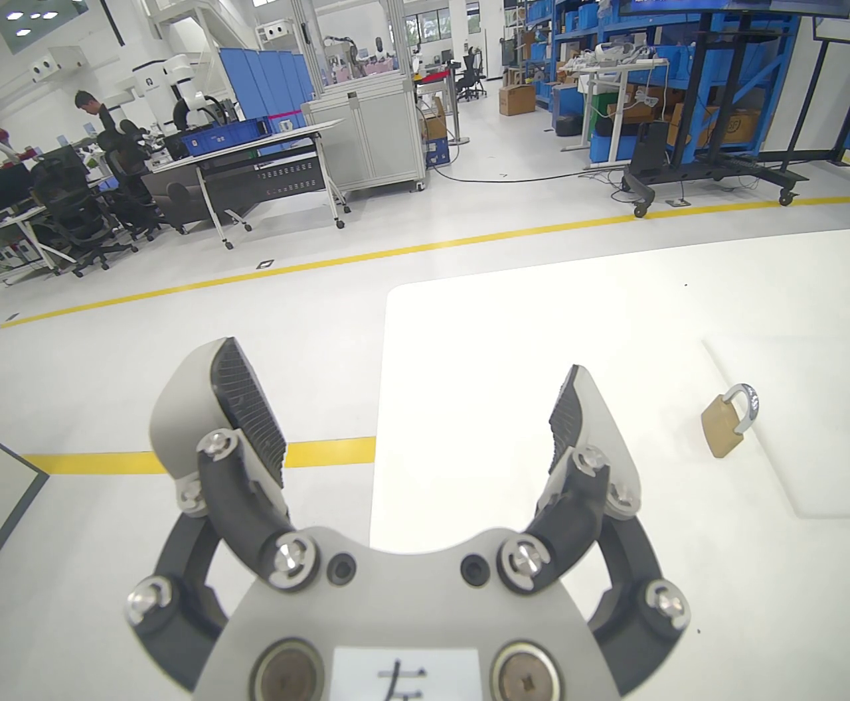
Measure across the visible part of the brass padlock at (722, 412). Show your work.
Real size ~ 3.4 cm
Endpoints: (711, 402), (744, 431)
Apparent size = sqrt((744 - 711)**2 + (431 - 402)**2) = 44 px
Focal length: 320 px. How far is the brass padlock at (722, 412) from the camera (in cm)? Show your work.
Distance from the camera = focal length * real size / apparent size = 320 * 3.4 / 44 = 24.7 cm
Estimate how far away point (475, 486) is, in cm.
27.9
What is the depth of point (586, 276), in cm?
45.0
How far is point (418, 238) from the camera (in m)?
2.250
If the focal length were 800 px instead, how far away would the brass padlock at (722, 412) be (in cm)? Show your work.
Distance from the camera = focal length * real size / apparent size = 800 * 3.4 / 44 = 61.8 cm
